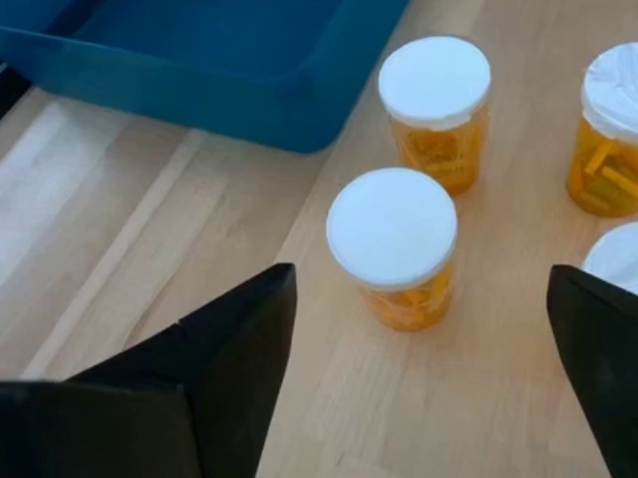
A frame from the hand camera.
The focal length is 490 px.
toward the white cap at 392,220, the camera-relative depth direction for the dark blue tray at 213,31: closer
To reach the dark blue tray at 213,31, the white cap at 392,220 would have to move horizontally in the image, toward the left.
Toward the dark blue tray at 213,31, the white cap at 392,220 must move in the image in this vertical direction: up.
